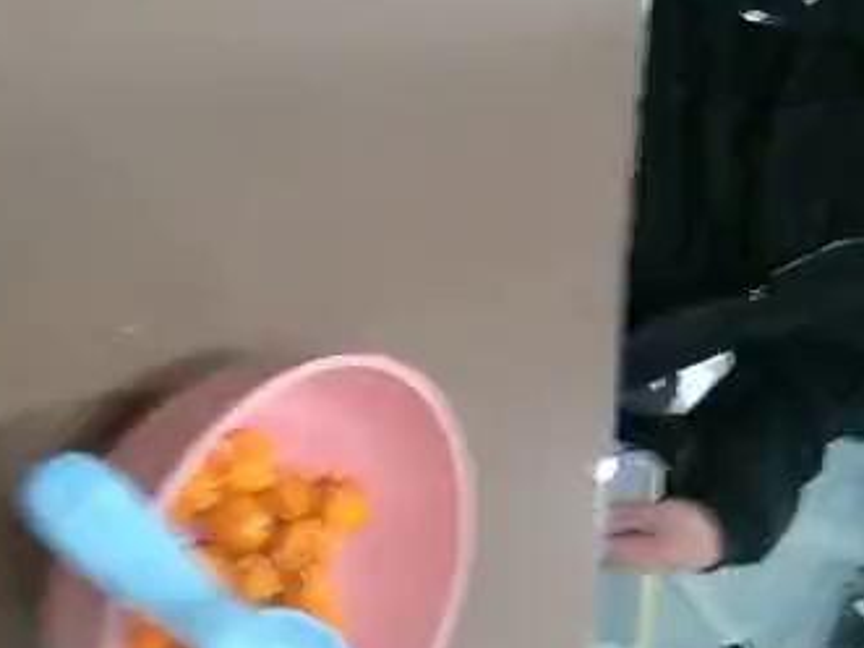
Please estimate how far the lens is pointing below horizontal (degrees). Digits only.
34
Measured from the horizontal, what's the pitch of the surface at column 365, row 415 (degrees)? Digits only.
69
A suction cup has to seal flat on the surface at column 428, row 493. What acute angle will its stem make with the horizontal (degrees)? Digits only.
10
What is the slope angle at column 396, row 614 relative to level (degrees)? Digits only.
74
